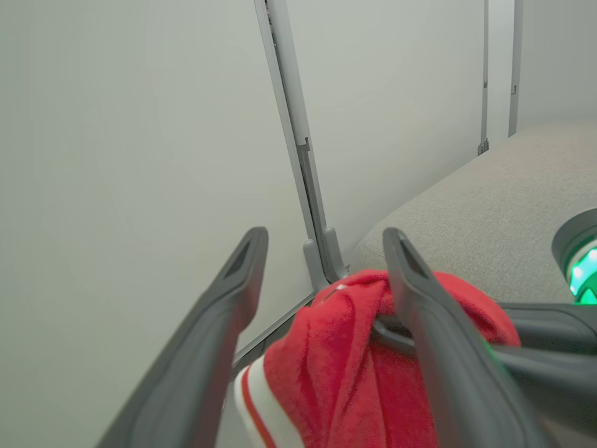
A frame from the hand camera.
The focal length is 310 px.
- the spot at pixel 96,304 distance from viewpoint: 55 centimetres
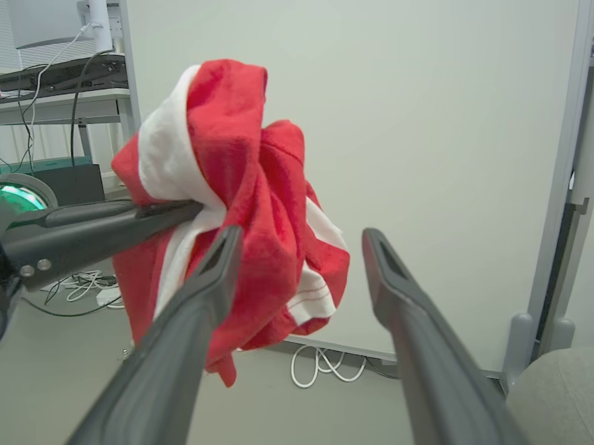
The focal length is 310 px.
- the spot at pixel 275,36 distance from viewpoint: 64 centimetres
